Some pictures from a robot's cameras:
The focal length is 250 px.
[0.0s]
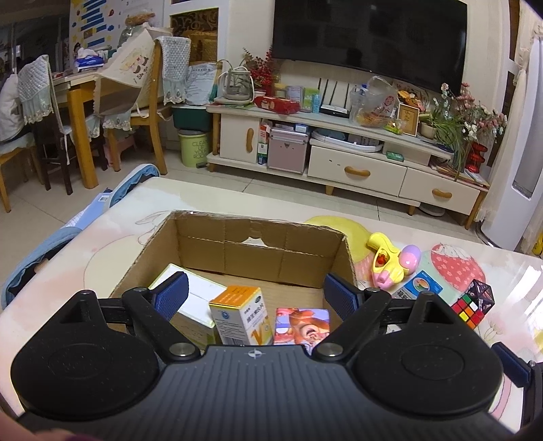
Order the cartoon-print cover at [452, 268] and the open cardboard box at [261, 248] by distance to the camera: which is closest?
The open cardboard box.
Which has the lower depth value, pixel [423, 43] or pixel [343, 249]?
Pixel [343, 249].
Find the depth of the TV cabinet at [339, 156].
Around 122.8 centimetres.
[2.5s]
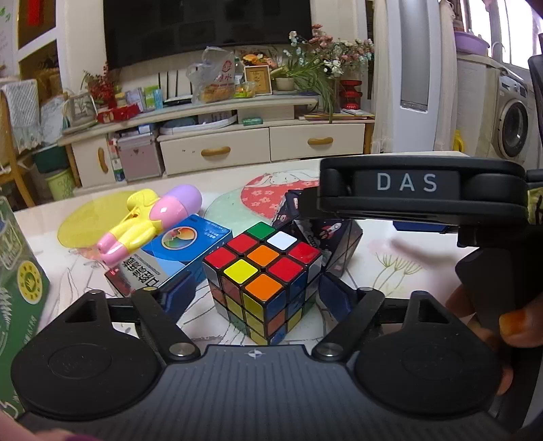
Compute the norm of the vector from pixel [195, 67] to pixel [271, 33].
Around 47.5 centimetres.
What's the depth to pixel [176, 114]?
Around 108.4 centimetres.
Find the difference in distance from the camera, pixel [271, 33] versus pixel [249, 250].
Around 103.8 centimetres.
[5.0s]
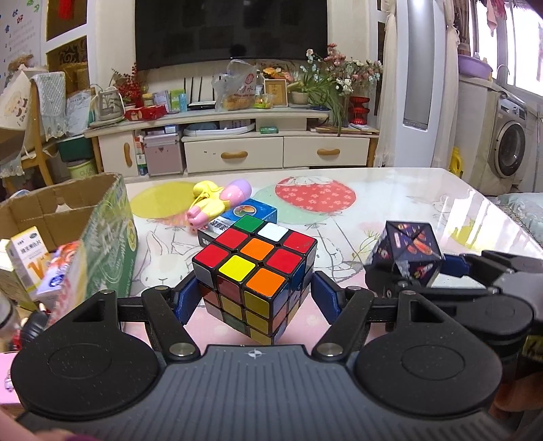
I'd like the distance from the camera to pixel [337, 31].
Around 129.4 centimetres.
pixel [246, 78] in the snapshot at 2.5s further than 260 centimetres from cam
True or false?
False.
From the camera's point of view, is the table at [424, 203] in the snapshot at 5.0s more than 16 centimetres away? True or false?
True.
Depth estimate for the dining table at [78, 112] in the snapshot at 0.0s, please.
Around 100.5 centimetres.
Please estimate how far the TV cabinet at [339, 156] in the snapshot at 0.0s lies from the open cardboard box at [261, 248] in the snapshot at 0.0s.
Around 107.5 centimetres.
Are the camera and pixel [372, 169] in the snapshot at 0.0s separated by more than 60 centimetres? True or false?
True.
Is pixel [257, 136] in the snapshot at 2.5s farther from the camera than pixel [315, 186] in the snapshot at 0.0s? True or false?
False.
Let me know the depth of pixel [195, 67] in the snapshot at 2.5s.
Around 120.6 centimetres.
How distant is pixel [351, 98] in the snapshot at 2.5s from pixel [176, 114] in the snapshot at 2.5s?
Around 106.5 centimetres.
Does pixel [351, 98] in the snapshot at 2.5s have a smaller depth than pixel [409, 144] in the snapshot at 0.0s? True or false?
False.
